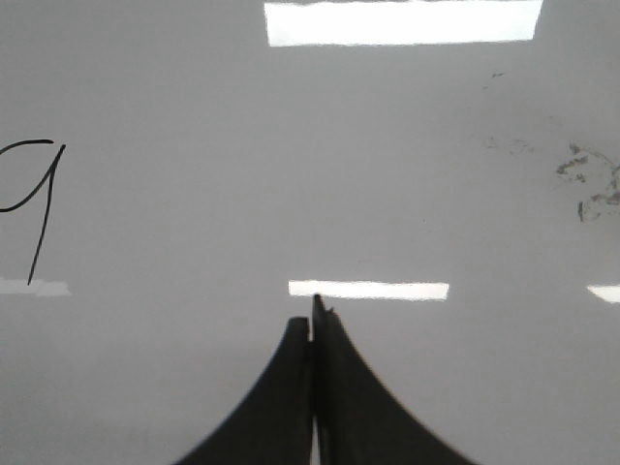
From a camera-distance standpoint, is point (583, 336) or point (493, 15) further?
point (493, 15)

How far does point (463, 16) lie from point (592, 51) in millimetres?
102

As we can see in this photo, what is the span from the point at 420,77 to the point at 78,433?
1.168 feet

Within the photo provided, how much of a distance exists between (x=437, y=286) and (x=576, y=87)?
7.38 inches

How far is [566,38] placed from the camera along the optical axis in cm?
37.3

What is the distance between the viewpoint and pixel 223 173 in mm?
360

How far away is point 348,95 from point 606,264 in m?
0.222

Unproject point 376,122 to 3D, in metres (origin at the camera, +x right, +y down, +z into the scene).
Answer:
(0.053, -0.075, 0.364)

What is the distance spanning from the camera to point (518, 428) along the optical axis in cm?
31.9

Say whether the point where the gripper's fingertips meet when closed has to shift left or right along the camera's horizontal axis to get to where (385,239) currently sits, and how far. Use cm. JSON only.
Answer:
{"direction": "right", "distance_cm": 5.4}

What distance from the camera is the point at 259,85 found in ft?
1.222

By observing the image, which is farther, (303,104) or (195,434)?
(303,104)

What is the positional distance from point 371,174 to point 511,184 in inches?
4.01

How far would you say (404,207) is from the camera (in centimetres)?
35.1

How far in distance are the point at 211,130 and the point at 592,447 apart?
0.344 m

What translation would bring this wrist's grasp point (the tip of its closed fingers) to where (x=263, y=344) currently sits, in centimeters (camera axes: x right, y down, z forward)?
(-3.3, 5.4, 21.8)

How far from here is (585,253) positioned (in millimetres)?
341

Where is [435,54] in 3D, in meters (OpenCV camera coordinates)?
(0.100, -0.130, 0.374)

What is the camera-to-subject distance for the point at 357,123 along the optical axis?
0.365 m

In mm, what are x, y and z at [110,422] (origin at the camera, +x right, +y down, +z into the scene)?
(-134, 138, 329)

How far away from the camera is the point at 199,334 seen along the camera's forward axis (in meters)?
0.338

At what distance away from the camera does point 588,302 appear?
13.17 inches

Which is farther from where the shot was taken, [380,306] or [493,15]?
[493,15]

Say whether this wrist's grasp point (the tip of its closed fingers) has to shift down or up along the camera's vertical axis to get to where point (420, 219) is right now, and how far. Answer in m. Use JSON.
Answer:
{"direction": "up", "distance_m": 0.033}

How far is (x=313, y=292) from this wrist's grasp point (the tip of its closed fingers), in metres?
0.225
